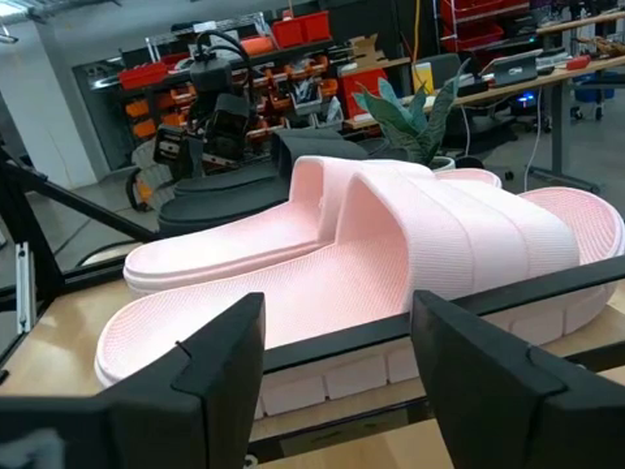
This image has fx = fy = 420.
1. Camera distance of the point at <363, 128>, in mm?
about 2286 mm
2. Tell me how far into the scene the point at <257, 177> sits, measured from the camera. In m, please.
about 0.453 m
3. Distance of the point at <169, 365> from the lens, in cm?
about 6.5 cm
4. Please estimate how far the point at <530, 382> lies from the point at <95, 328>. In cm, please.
about 63.3 cm
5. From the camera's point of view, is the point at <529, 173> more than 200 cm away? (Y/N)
Y
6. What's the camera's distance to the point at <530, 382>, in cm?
about 6.2 cm
